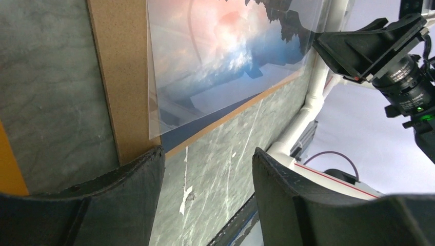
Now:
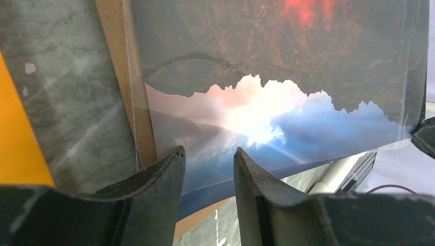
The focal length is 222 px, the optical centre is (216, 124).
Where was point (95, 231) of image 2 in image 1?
on the gripper
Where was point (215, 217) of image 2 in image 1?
[185, 159]
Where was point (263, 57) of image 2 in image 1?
out of view
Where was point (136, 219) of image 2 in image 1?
on the gripper
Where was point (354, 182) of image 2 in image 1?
[299, 149]
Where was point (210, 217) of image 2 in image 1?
[179, 157]
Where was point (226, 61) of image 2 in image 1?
out of view
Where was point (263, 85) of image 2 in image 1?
[247, 5]
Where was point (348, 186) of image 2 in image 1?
[294, 153]
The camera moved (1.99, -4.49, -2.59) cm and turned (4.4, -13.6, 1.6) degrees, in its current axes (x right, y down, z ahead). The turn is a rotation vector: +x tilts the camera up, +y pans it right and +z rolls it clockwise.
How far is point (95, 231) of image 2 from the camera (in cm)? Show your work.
In image 1: it moves with the camera, so can't triangulate
Depth by eye ≈ 4.8 cm
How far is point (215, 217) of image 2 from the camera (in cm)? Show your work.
In image 1: (185, 159)
Lens distortion: small
With the camera's turn undone = (185, 159) rotated by (-4.4, 13.6, -1.6) degrees = (239, 177)
Parallax in y = 177 - 217 = -40 px
Pixels from centre = 177 - 124 = 53 px
Depth = (focal length * move down - pixels from centre * move ahead) / parallax = (222 * (-4.49) - 53 * (-2.59)) / (-40) = (-996.78 - (-137.27)) / (-40) = -859.51 / (-40) = 21.5 cm
